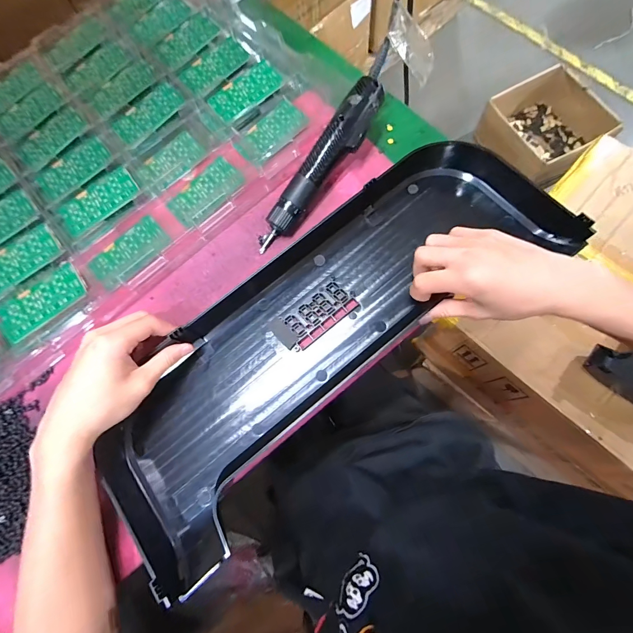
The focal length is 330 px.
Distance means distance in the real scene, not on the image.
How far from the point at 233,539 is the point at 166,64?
1.122 m

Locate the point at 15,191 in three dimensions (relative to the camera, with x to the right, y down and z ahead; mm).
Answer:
(-377, -157, 417)

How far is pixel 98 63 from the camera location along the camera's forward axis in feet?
1.562

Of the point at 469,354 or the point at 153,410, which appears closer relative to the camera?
the point at 153,410

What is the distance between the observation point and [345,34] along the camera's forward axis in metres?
1.192

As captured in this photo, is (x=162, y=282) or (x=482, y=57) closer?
(x=162, y=282)

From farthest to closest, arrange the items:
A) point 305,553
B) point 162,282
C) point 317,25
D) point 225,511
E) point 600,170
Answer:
point 317,25, point 225,511, point 600,170, point 305,553, point 162,282

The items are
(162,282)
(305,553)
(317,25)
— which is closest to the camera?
(162,282)

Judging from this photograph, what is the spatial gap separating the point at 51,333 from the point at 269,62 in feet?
1.404

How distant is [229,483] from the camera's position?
0.323 metres

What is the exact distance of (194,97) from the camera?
0.440 metres

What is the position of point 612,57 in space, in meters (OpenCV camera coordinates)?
(1.162, -1.017, 1.308)

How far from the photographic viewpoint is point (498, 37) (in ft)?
4.646

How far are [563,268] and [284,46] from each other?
441mm

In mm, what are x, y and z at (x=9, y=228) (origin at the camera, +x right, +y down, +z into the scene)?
(-372, -107, 404)

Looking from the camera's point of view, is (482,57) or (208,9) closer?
(208,9)

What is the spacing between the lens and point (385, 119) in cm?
43.0

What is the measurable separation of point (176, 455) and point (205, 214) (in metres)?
0.270

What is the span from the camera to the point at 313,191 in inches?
14.80

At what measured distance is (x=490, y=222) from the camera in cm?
37.7

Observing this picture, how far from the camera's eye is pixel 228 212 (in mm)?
396

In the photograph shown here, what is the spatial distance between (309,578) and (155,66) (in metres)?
0.717

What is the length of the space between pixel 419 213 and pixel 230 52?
0.341 metres
